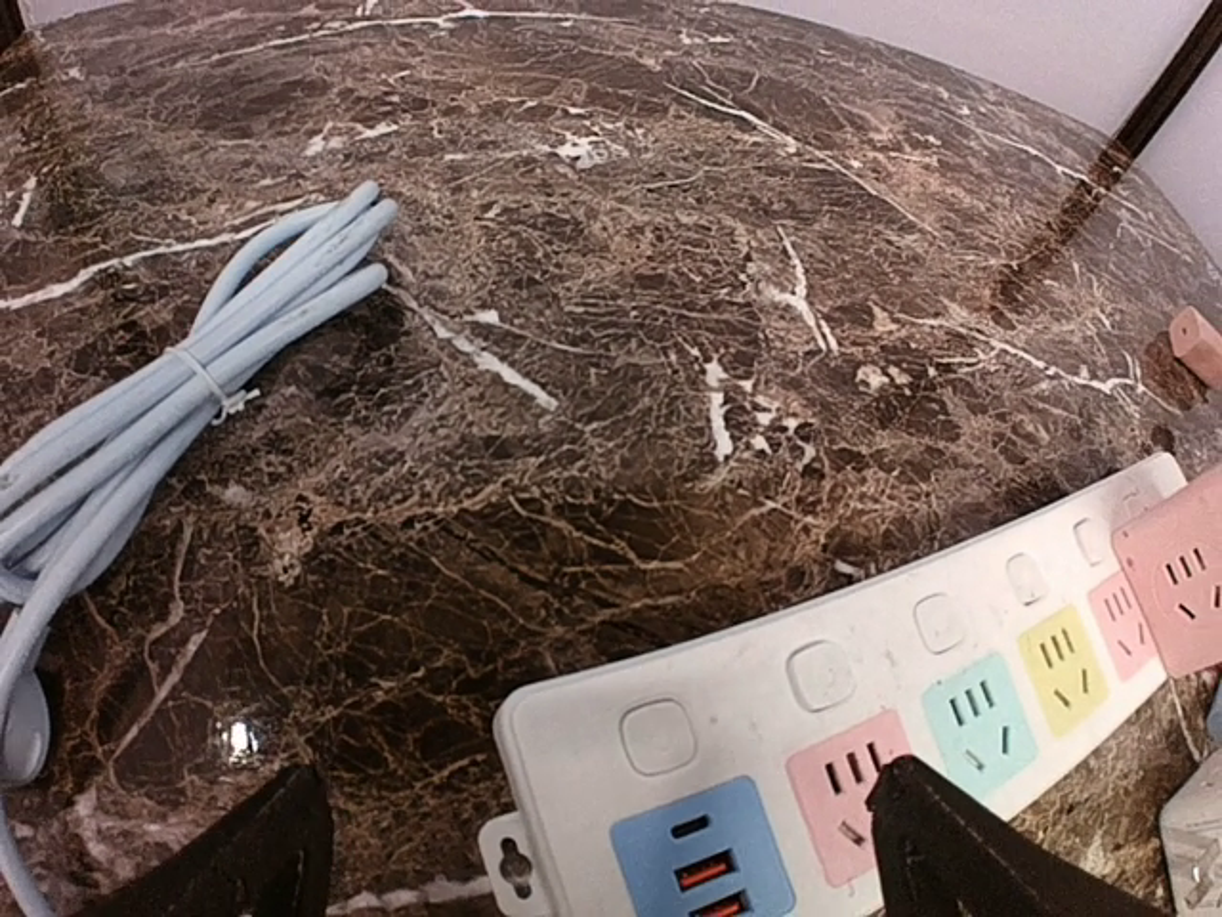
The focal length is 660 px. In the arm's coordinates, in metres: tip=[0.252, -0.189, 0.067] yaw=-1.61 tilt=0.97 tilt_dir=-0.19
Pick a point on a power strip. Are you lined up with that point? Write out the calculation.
Power strip: at (694, 778)
Where the gripper would land if it went straight down: (577, 809)
Gap right in the picture: about 0.025 m
Gap up in the picture: about 0.006 m
Picture right, in the arm's axes = (cos(yaw), sin(yaw)) = (cos(-1.61), sin(-1.61)) = (-0.039, -0.999)
Picture up, in the arm's axes = (-sin(yaw), cos(yaw)) = (0.999, -0.039)
Move = gap right * picture right + gap up * picture up = 0.025 * (-0.039, -0.999) + 0.006 * (0.999, -0.039) = (0.005, -0.025) m
New position = tip + move = (0.252, -0.189) + (0.005, -0.025) = (0.257, -0.214) m
Distance to move = sqrt(0.005^2 + (-0.025)^2) = 0.025 m
Lined up (within 0.02 m)? 0.025 >= 0.02, so no
